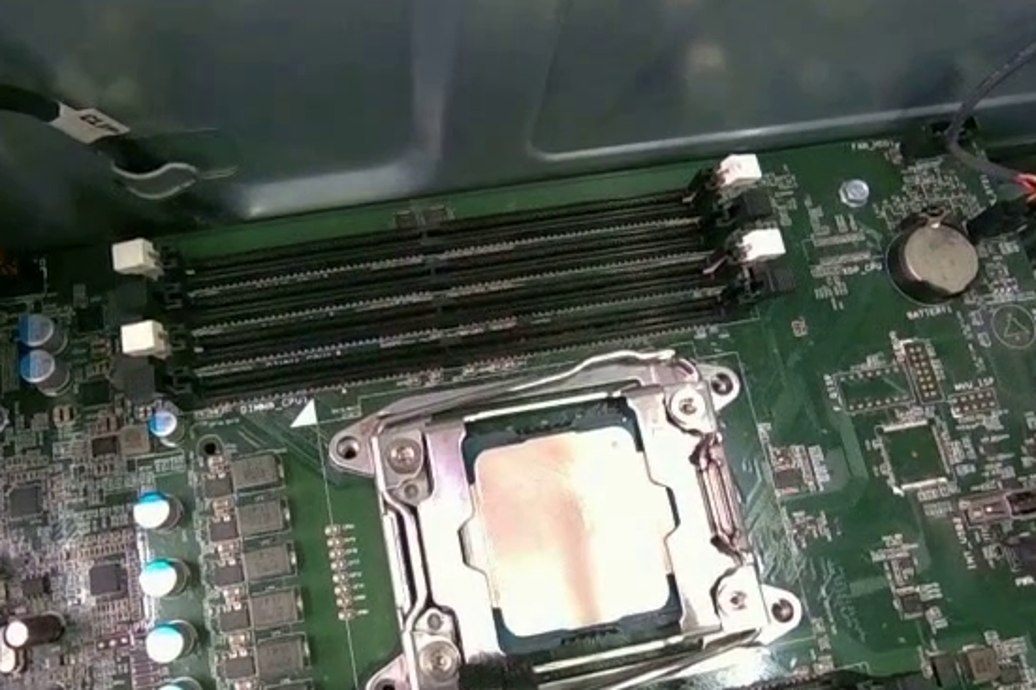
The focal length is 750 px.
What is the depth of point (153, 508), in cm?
16.4
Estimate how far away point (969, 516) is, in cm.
18.3
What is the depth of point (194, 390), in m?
0.169
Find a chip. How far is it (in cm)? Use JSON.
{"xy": [269, 563], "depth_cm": 16.4}
